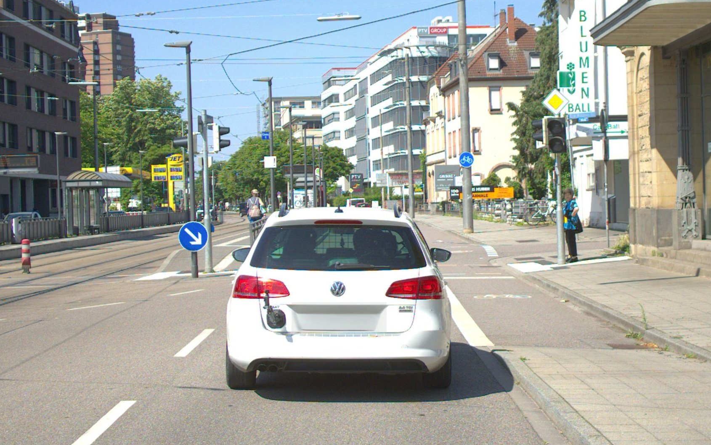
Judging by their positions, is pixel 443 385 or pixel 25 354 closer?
pixel 443 385

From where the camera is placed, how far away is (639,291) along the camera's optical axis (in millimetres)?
21064

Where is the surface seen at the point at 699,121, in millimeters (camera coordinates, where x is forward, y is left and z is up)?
(28054, -6691, 1946)

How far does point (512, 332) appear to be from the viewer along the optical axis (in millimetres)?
16552

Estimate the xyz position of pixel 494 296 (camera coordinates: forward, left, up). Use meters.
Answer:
(22.30, -2.15, -1.13)

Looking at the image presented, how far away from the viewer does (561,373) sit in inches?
476

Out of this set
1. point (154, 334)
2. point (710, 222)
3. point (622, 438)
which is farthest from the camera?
point (710, 222)

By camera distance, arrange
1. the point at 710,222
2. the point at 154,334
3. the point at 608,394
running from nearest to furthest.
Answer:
the point at 608,394
the point at 154,334
the point at 710,222

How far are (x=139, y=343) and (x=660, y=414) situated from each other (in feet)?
24.3

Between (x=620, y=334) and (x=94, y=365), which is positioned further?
(x=620, y=334)

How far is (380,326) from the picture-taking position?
33.2ft

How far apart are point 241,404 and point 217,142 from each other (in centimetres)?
2066

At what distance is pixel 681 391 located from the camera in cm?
1084

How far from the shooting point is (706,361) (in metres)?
13.5

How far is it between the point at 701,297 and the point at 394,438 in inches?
440

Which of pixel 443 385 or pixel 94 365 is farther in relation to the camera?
pixel 94 365

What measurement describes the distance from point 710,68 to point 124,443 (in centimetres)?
2011

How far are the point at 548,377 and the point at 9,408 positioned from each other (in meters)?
4.29

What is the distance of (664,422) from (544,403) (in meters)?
1.49

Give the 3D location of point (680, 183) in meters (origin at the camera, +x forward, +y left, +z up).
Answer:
(27.58, -6.22, 0.73)

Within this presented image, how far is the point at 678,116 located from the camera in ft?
90.4

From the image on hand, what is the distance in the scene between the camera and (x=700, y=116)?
27997 mm

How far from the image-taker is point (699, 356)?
13.8m
